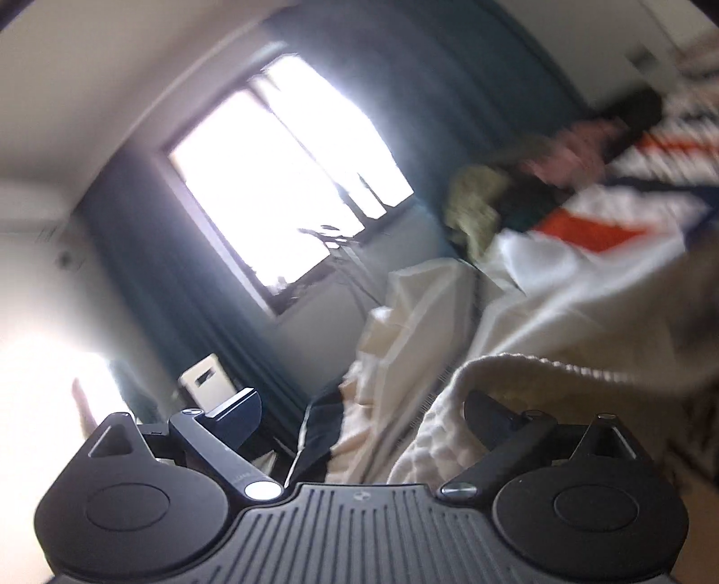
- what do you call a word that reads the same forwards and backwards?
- a palindrome
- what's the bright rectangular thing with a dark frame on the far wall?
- it's a window with daylight coming through.
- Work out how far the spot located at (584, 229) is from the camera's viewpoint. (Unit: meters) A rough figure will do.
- The spot located at (584, 229) sits 0.5m from the camera.
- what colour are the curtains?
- dark blue-teal
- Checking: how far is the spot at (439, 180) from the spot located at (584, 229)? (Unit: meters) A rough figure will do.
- The straight-line distance between the spot at (439, 180) and the spot located at (584, 229) is 1.1m.
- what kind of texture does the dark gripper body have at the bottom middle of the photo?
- it has a row of raised ridges running along it.
